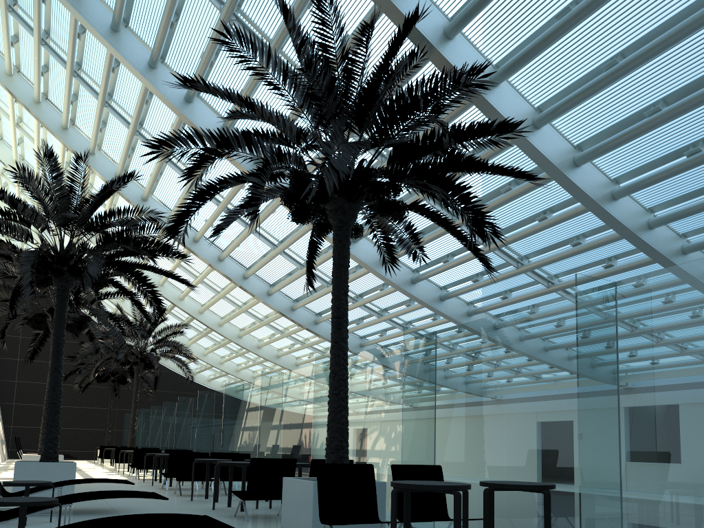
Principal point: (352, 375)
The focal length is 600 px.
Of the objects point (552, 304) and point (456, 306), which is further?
point (456, 306)

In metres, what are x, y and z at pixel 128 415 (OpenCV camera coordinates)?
(-12.29, 2.20, 32.93)

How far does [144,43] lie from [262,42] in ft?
24.7

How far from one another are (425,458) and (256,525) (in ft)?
7.88

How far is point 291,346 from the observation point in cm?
2523

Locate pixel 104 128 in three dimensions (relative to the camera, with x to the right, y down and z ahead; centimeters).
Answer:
(-703, -699, 1699)

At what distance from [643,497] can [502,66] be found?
660 cm

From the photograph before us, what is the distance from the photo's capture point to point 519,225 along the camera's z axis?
12.3 m

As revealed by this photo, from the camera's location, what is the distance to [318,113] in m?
7.32

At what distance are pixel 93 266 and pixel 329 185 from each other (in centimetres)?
602

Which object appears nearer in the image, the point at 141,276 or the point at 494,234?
the point at 494,234

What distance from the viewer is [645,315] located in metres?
5.25

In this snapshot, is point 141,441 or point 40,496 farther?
point 141,441

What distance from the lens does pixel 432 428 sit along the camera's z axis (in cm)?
788

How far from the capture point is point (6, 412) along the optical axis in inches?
1277

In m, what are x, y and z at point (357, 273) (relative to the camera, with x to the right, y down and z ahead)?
(0.14, -2.76, 16.17)

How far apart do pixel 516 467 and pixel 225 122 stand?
1021 cm

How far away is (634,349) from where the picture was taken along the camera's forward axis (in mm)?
5323

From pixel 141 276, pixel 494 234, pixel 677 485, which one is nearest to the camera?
pixel 677 485

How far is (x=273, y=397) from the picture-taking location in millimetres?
12911

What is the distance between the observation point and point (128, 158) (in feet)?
57.7

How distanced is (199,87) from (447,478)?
224 inches

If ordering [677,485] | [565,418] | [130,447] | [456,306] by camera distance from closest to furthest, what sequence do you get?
[677,485]
[565,418]
[456,306]
[130,447]
